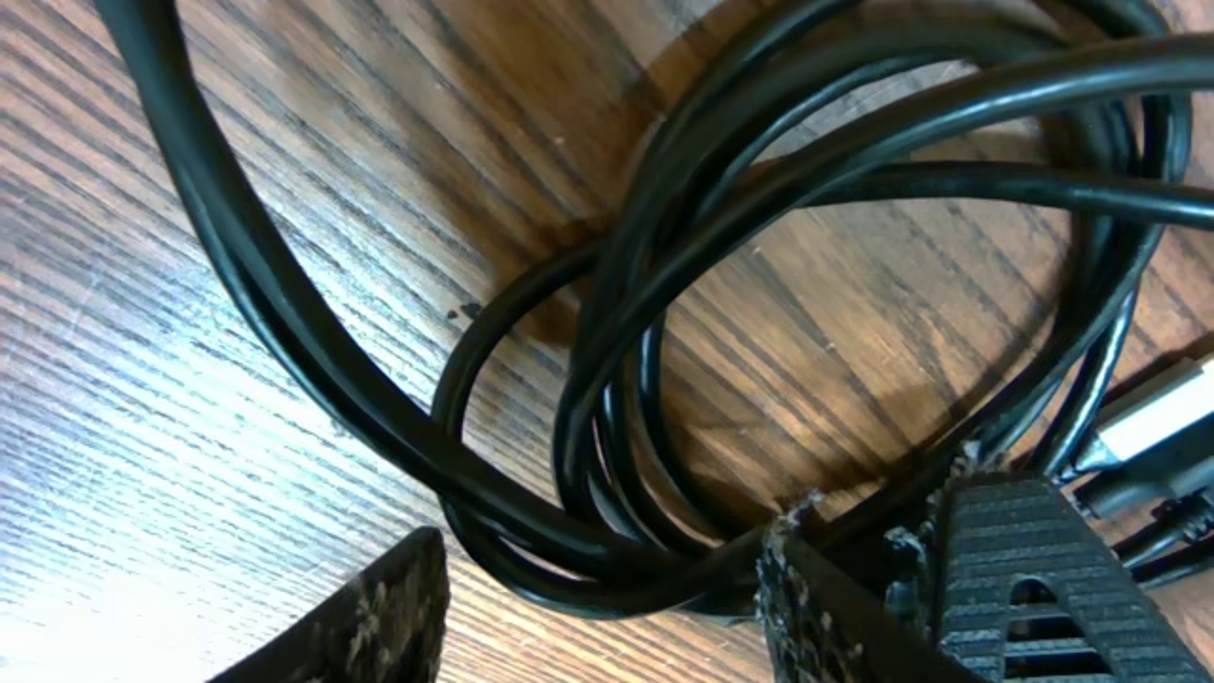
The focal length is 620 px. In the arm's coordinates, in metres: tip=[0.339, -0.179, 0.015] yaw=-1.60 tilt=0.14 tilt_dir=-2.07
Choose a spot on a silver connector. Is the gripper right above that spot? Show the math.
Silver connector: at (1169, 401)
Going straight down, the gripper lands at: (600, 551)
Error right in the image ≈ 0.110 m
Error up in the image ≈ 0.010 m
Image right, in the arm's axes = (cos(yaw), sin(yaw)) = (cos(-1.60), sin(-1.60)) = (-0.029, -1.000)
Image up, in the arm's axes = (-sin(yaw), cos(yaw)) = (1.000, -0.029)
Move = error right × image right + error up × image up = 0.110 × (-0.029, -1.000) + 0.010 × (1.000, -0.029) = (0.007, -0.110) m
Goal = tip + move = (0.339, -0.179) + (0.007, -0.110) = (0.346, -0.289) m
Length of the move = √(0.007² + (-0.110)²) = 0.110 m
Lined up (within 0.02 m)? 0.110 ≥ 0.02, so no
